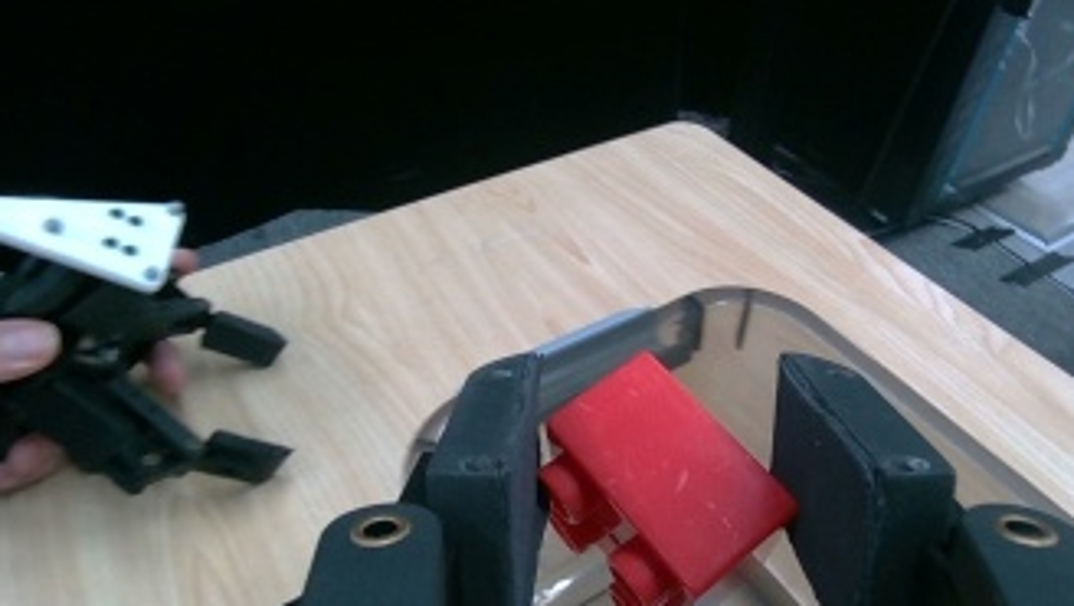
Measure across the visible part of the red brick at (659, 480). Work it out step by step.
Real size ≈ 2.5 cm
Opposite edges: (594, 546), (717, 423)
Apparent size = √((717 - 594)² + (546 - 423)²) = 174 px
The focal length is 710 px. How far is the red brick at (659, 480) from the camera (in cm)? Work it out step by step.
Depth = focal length × real size / apparent size = 710 × 2.5 / 174 = 10.2 cm
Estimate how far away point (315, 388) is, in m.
0.404
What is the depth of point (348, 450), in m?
0.376
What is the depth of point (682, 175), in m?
0.569
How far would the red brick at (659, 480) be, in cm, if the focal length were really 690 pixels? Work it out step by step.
Depth = focal length × real size / apparent size = 690 × 2.5 / 174 = 9.9 cm
